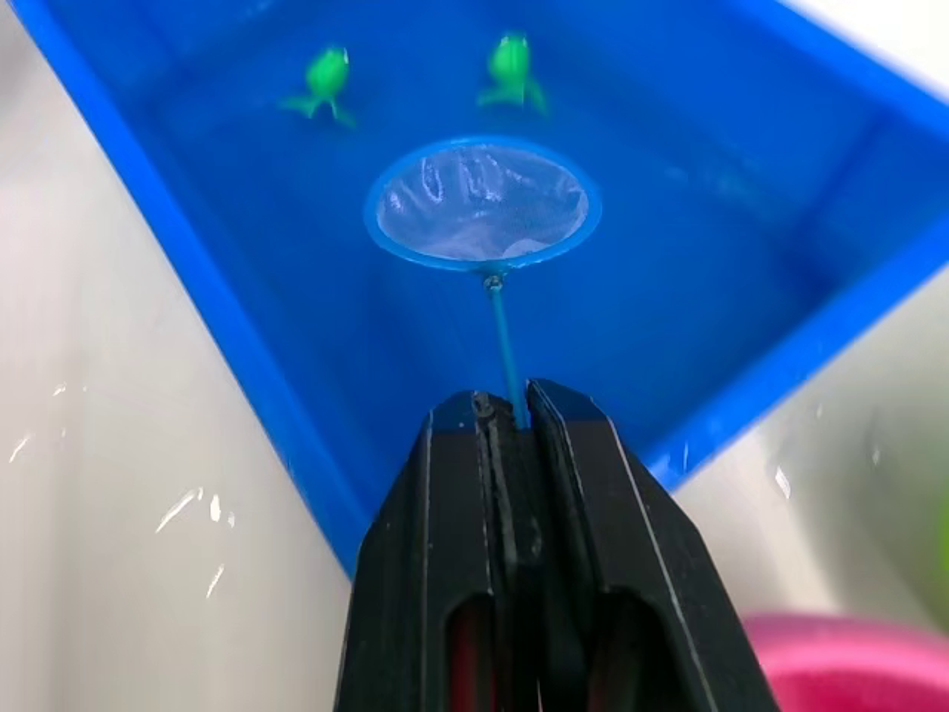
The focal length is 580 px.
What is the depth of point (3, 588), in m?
0.204
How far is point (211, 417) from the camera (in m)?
0.221
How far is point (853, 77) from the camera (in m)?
0.161
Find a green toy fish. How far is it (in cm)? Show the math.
Pixel: (509, 66)
Edge pixels: (512, 103), (522, 35)
Size in the image = √((522 − 512)² + (103 − 35)²) = 69 px
True size ≈ 2.9 cm
Distance from the camera = focal length × true size ÷ size in the image = 580 × 2.9 ÷ 69 = 24.4 cm
